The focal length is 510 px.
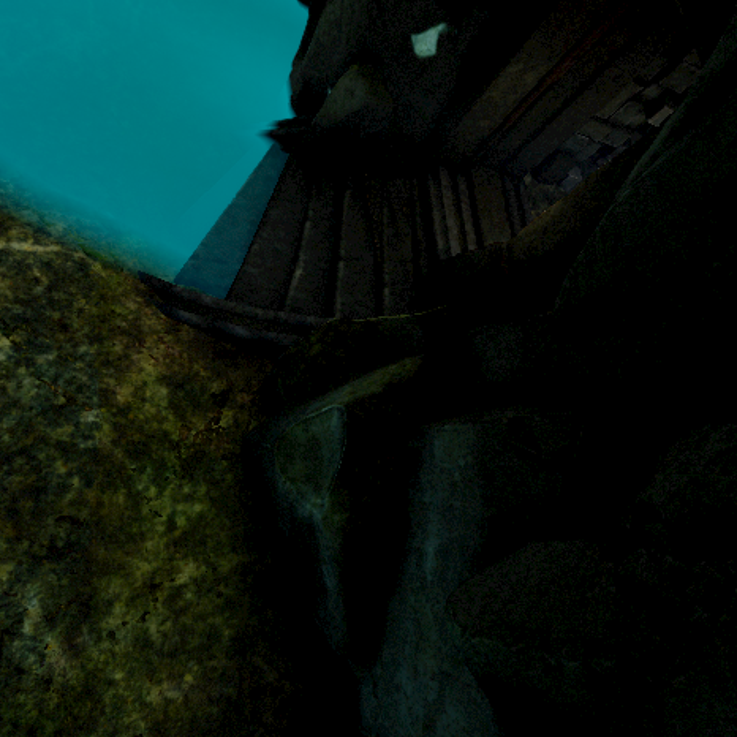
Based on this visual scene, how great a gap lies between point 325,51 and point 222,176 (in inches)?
101

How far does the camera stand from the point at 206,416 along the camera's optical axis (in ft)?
19.5

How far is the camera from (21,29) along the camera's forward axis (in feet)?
25.0

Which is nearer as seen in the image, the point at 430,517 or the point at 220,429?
the point at 430,517

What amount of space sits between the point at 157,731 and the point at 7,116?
8015mm

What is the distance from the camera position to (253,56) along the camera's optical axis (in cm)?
991

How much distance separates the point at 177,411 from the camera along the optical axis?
5856mm

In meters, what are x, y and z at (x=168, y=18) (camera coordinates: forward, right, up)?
(9.23, -3.63, 6.36)

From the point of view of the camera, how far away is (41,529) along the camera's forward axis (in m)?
4.85

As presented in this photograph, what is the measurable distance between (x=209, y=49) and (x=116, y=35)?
1.61m

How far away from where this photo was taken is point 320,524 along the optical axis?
3.96m

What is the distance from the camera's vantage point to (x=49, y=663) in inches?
177

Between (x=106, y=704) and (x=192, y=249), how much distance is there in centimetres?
573

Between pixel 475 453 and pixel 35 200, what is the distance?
21.8 ft

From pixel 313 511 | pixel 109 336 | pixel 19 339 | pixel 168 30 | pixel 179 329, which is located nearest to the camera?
pixel 313 511

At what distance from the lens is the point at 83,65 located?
804 centimetres

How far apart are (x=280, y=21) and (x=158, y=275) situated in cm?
702

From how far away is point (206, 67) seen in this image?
9.27 metres

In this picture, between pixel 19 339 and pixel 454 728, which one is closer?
pixel 454 728

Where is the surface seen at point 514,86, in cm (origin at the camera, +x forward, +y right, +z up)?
(641, 184, 354)

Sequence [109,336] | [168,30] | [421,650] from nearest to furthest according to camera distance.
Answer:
[421,650]
[109,336]
[168,30]

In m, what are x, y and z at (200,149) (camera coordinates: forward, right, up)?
(8.61, -2.86, 3.72)

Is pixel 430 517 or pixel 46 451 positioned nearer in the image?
pixel 430 517
